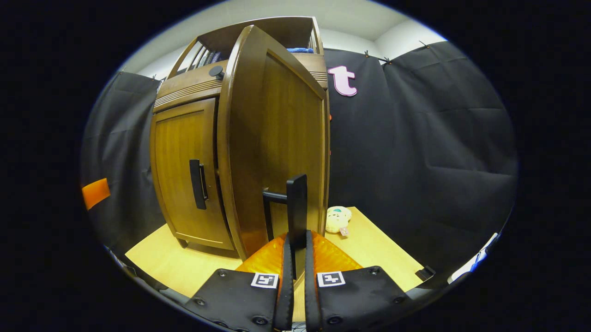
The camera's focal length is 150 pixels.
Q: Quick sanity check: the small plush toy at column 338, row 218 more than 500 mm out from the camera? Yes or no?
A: Yes.
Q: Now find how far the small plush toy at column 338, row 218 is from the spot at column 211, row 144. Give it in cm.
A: They're about 65.2 cm apart.
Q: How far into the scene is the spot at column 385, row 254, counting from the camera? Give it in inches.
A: 16.7 in, roughly.
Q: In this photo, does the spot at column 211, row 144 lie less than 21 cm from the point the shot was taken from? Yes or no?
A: No.
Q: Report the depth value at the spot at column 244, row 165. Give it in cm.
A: Around 13.6 cm.
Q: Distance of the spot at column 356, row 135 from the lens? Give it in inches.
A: Looks like 34.5 in.
